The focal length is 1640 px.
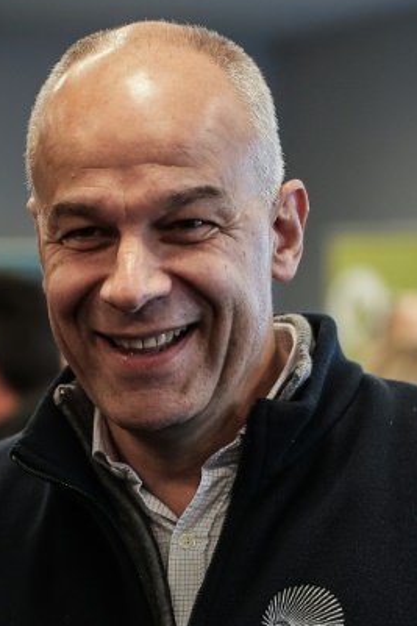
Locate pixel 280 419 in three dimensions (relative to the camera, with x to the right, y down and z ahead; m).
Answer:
(0.07, 0.10, 1.57)

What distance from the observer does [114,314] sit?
62.0 inches

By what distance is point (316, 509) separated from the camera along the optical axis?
1576 mm

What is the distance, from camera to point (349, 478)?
1.60m

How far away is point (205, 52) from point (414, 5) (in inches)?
308

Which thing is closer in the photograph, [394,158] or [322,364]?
[322,364]

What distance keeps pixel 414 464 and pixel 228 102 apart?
1.31ft

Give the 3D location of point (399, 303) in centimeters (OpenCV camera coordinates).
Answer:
(76, -4, 652)

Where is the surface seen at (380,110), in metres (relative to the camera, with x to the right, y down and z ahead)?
(1.01, -1.19, 9.73)

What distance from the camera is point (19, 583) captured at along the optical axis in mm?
1657

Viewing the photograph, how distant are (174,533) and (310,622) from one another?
0.18 metres

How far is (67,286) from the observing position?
5.22ft

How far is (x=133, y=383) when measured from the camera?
1.58 meters

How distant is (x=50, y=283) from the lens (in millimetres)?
1620

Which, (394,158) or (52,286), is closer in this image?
(52,286)

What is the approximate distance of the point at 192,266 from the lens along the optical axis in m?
1.56

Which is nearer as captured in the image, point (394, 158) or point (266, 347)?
point (266, 347)

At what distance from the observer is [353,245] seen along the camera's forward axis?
8802 millimetres

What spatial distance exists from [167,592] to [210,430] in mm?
170

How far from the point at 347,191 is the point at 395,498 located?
8.60 m

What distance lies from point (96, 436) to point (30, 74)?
8.76 metres
